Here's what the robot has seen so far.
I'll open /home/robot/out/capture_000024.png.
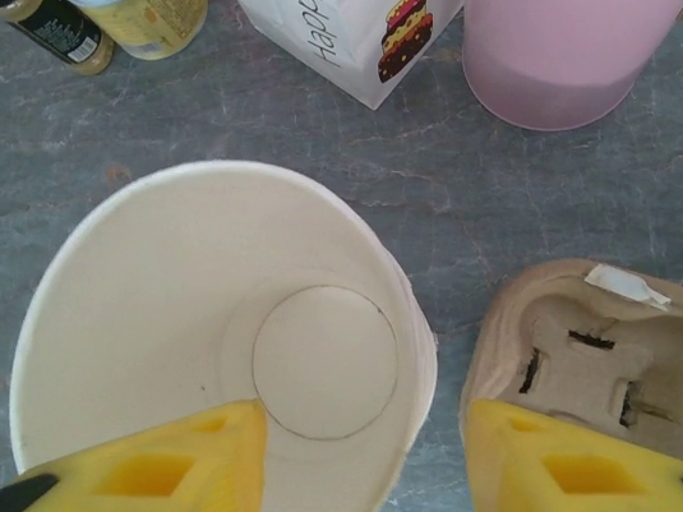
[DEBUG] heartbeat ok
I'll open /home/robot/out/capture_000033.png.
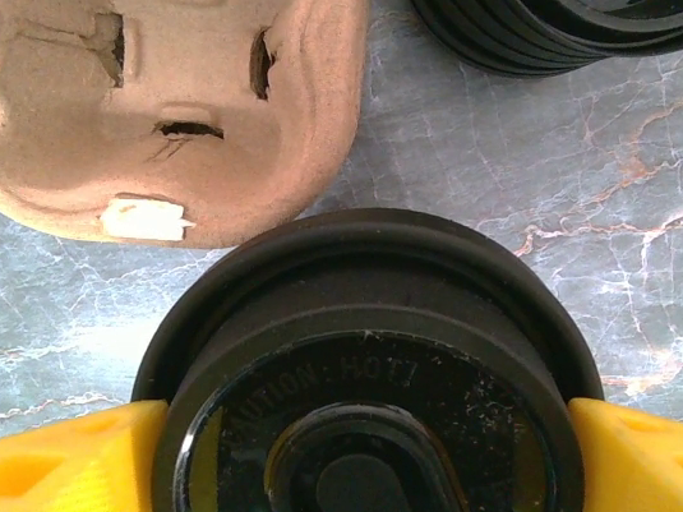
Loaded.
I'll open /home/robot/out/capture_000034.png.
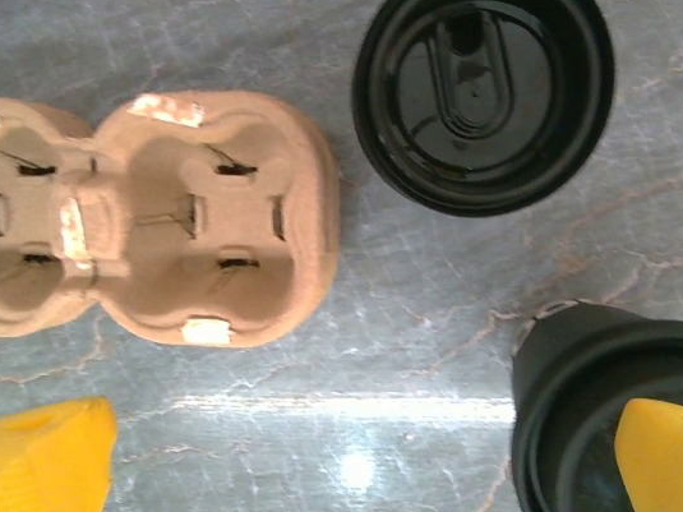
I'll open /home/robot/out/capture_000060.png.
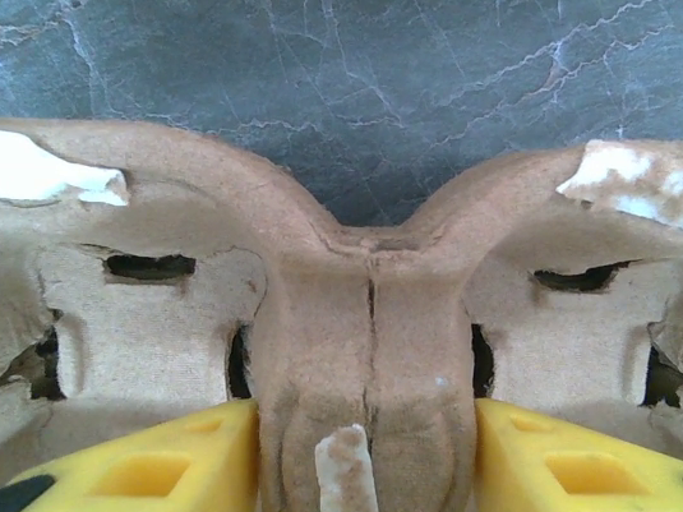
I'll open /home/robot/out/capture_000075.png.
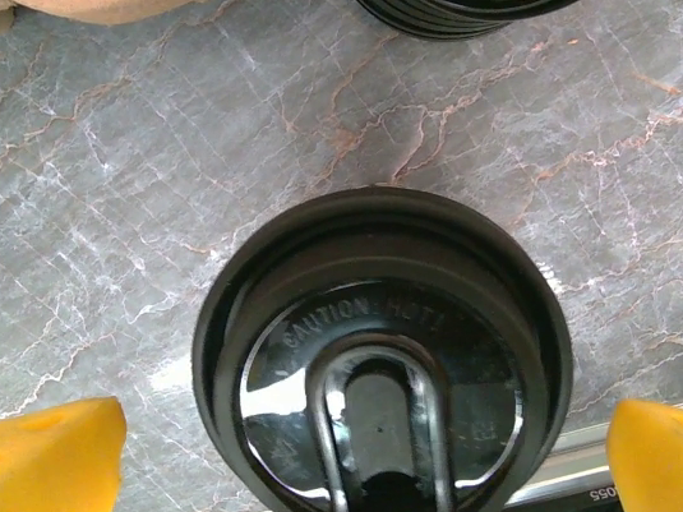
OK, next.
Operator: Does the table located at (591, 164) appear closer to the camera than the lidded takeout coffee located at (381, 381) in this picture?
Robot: No
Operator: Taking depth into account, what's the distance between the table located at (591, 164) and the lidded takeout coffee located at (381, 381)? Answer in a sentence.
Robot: The distance of the table located at (591, 164) from the lidded takeout coffee located at (381, 381) is about 159 mm.
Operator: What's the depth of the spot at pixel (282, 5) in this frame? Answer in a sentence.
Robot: The depth of the spot at pixel (282, 5) is 196 mm.
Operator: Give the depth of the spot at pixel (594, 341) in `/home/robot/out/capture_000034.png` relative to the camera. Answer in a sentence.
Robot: From the lens, the spot at pixel (594, 341) in `/home/robot/out/capture_000034.png` is about 146 mm away.
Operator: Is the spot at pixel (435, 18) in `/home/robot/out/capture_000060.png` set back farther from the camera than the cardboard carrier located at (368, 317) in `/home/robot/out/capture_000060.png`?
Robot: Yes
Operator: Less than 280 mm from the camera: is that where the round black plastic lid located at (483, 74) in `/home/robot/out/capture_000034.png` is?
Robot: Yes
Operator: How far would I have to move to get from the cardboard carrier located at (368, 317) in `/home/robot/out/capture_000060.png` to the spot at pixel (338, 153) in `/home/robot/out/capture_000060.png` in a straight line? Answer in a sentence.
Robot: The cardboard carrier located at (368, 317) in `/home/robot/out/capture_000060.png` and the spot at pixel (338, 153) in `/home/robot/out/capture_000060.png` are 79 mm apart.
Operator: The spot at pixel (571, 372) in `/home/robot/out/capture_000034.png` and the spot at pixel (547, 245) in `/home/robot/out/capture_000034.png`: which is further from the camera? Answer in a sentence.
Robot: As for the spot at pixel (571, 372) in `/home/robot/out/capture_000034.png` and the spot at pixel (547, 245) in `/home/robot/out/capture_000034.png`, the farther away is the spot at pixel (547, 245) in `/home/robot/out/capture_000034.png`.
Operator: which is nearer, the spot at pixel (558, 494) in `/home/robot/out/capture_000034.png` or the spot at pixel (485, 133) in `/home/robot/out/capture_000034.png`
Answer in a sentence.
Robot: In the comparison between the spot at pixel (558, 494) in `/home/robot/out/capture_000034.png` and the spot at pixel (485, 133) in `/home/robot/out/capture_000034.png`, the closer to the camera is the spot at pixel (558, 494) in `/home/robot/out/capture_000034.png`.
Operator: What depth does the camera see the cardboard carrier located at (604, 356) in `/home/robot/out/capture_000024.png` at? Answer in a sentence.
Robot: The distance from the camera to the cardboard carrier located at (604, 356) in `/home/robot/out/capture_000024.png` is 237 mm.
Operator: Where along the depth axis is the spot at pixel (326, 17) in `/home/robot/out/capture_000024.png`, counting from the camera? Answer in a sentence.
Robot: The spot at pixel (326, 17) in `/home/robot/out/capture_000024.png` appears at a camera distance of 236 mm.
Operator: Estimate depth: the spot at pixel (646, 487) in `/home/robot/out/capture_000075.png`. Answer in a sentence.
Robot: Along the camera's viewing axis, the spot at pixel (646, 487) in `/home/robot/out/capture_000075.png` is 81 mm out.
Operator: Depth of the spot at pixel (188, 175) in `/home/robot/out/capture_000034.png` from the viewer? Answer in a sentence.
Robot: From where the picture was taken, the spot at pixel (188, 175) in `/home/robot/out/capture_000034.png` is about 250 mm away.
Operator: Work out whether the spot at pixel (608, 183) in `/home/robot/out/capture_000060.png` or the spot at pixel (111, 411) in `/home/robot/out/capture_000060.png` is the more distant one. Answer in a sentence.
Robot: Seen from the camera, of the spot at pixel (608, 183) in `/home/robot/out/capture_000060.png` and the spot at pixel (111, 411) in `/home/robot/out/capture_000060.png` the further one is the spot at pixel (111, 411) in `/home/robot/out/capture_000060.png`.
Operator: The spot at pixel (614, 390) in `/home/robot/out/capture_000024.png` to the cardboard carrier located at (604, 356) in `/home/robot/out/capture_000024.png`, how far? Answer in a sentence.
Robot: The real-world distance between the spot at pixel (614, 390) in `/home/robot/out/capture_000024.png` and the cardboard carrier located at (604, 356) in `/home/robot/out/capture_000024.png` is approximately 16 mm.
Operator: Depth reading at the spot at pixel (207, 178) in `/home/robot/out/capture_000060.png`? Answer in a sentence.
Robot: Along the camera's viewing axis, the spot at pixel (207, 178) in `/home/robot/out/capture_000060.png` is 75 mm out.
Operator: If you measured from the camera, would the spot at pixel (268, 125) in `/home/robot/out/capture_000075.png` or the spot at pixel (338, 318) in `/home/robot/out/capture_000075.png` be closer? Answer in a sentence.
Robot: Between the spot at pixel (268, 125) in `/home/robot/out/capture_000075.png` and the spot at pixel (338, 318) in `/home/robot/out/capture_000075.png`, the one closer to the camera is the spot at pixel (338, 318) in `/home/robot/out/capture_000075.png`.
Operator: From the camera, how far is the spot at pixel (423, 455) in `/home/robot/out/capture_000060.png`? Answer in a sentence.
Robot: In camera coordinates, the spot at pixel (423, 455) in `/home/robot/out/capture_000060.png` has a depth of 79 mm.
